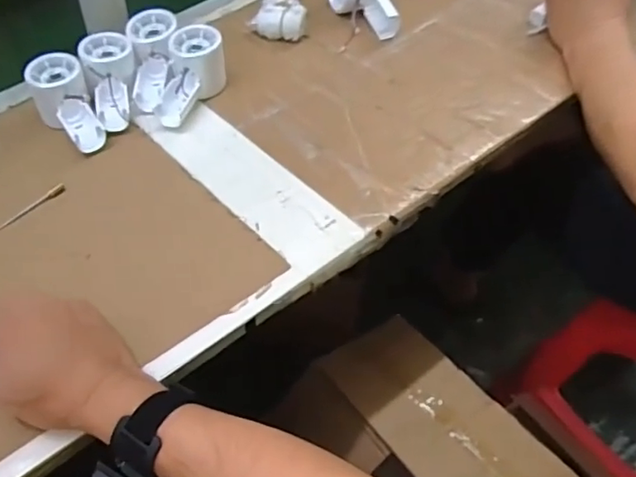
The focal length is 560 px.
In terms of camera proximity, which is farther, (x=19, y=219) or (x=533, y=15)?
(x=533, y=15)

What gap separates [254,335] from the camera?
2.511 feet

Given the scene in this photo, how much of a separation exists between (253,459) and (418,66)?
0.534 metres

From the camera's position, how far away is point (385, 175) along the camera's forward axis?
0.590 m

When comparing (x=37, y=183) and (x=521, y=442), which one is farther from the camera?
(x=521, y=442)

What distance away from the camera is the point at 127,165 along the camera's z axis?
57.8 centimetres

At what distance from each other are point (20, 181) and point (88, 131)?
0.289 feet

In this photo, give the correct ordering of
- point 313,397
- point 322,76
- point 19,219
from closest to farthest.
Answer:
1. point 19,219
2. point 322,76
3. point 313,397

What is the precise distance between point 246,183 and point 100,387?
0.272 m

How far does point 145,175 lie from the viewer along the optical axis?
22.61 inches

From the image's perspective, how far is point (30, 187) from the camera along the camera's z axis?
1.789 feet

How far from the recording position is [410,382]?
2.557ft

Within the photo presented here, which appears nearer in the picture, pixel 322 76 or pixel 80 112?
pixel 80 112

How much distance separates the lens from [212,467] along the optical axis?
32.3 cm

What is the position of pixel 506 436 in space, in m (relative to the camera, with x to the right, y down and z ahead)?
(0.227, 0.251, 0.728)

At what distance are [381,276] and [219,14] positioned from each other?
0.757 m

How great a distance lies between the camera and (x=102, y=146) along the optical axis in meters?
0.581

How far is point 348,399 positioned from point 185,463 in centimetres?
45.8

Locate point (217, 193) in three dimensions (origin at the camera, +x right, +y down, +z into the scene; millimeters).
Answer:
(-103, -43, 558)

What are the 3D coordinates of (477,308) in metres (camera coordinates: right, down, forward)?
(0.354, 0.172, 1.377)

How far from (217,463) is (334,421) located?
448 millimetres

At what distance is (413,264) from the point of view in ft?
4.460

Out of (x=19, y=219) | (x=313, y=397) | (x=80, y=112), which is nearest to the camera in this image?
(x=19, y=219)
